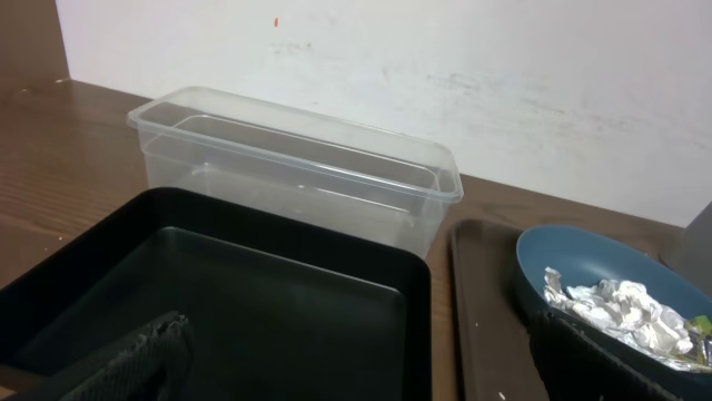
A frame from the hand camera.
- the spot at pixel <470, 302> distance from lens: 354 millimeters
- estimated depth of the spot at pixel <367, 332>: 298 millimeters
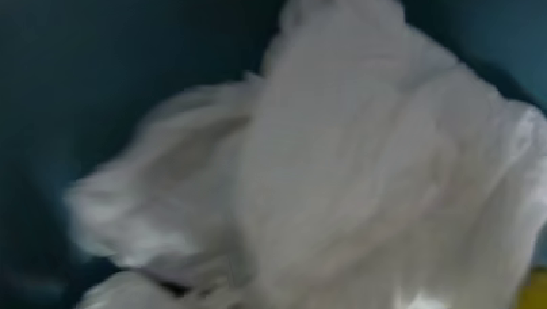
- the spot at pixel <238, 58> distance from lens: 103 millimeters
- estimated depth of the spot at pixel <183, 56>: 101 millimeters
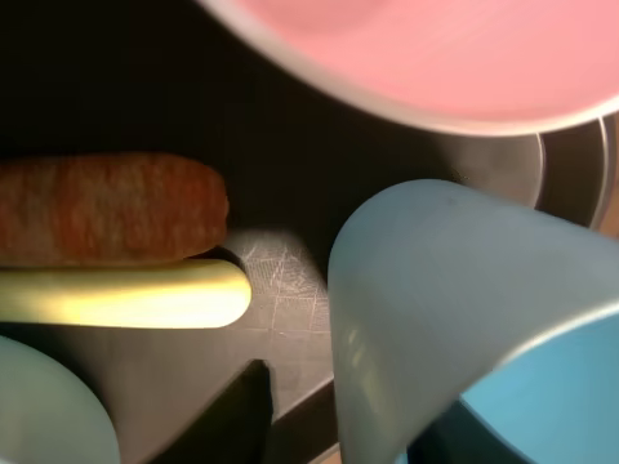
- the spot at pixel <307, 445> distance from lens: 148 millimeters
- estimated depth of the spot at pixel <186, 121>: 111 millimeters
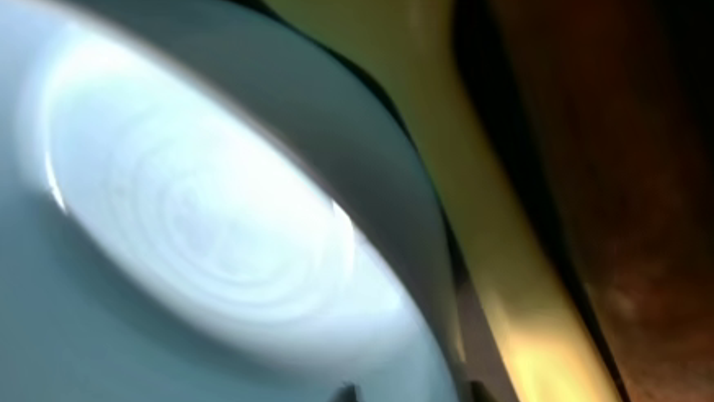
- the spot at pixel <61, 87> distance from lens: 111 millimeters
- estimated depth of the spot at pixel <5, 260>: 123 millimeters
